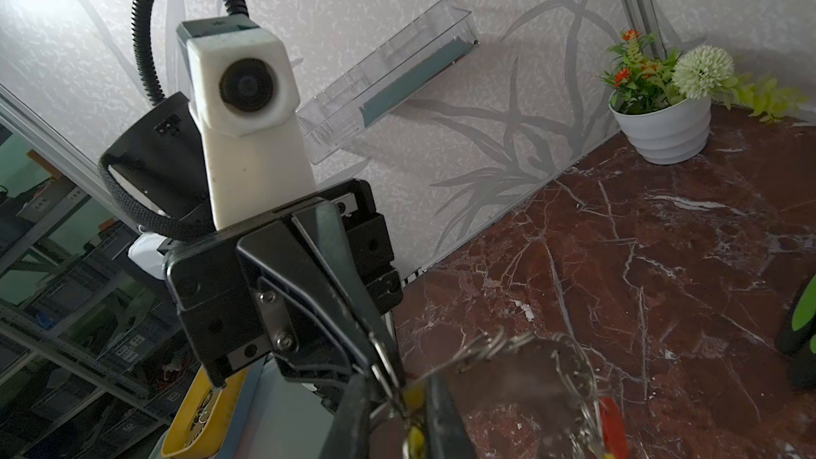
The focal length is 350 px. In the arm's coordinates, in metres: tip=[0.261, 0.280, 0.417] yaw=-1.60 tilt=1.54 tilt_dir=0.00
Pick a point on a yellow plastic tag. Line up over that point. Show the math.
Yellow plastic tag: pixel (414, 448)
Spot straight below the gripper: below the picture
Error right in the picture ~ 0.013 m
Error up in the picture ~ -0.021 m, ignoring height (the point only appears above the landing spot because of the viewpoint)
Picture right, in the arm's axes = (cos(yaw), sin(yaw)) = (cos(-1.60), sin(-1.60)) = (-0.029, -1.000)
Picture up, in the arm's axes = (-sin(yaw), cos(yaw)) = (1.000, -0.029)
Move = error right * picture right + error up * picture up = 0.013 * (-0.029, -1.000) + (-0.021) * (1.000, -0.029) = (-0.021, -0.012) m
New position = tip + move = (0.261, 0.280) + (-0.021, -0.012) = (0.240, 0.268) m
Length of the move = sqrt((-0.021)**2 + (-0.012)**2) = 0.024 m
Lined up already (within 0.02 m)? 0.024 >= 0.02, so no
